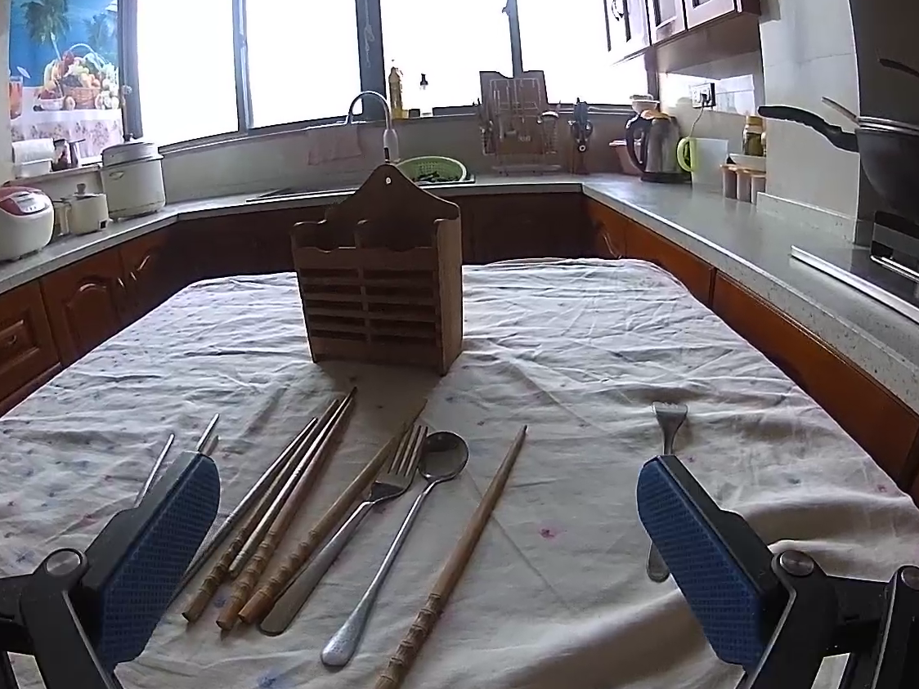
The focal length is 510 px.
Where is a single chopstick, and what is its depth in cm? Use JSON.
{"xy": [452, 567], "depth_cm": 23.4}
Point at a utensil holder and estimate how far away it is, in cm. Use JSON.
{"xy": [380, 285], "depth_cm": 44.7}
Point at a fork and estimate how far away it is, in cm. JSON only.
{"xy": [370, 506], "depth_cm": 28.7}
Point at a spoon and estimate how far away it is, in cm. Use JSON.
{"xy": [443, 455], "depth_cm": 31.7}
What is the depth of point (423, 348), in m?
0.46
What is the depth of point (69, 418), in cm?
39.0
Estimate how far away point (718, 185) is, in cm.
128.3
